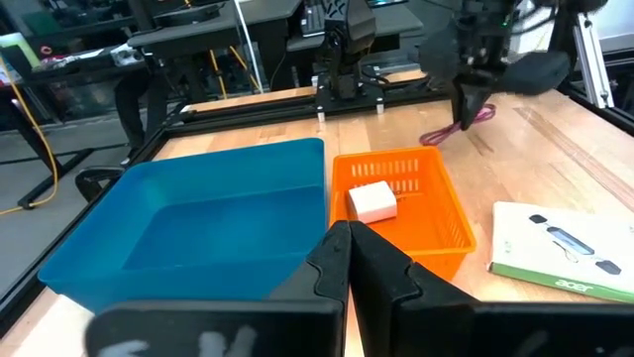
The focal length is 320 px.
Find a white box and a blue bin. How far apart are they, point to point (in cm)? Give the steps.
White box: at (372, 198), depth ≈ 34.1 cm
Blue bin: at (205, 226), depth ≈ 39.2 cm
Offset across the image ≈ 20.0 cm
Depth offset = 39.2 - 34.1 = 5.1 cm
Straight-line distance = sqrt(offset across the image^2 + depth offset^2) = sqrt(20.0^2 + 5.1^2) = 20.6 cm
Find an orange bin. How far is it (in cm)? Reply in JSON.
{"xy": [428, 231], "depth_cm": 32.4}
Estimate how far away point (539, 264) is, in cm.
26.1
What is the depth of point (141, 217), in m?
0.40
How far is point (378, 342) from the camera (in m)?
0.08
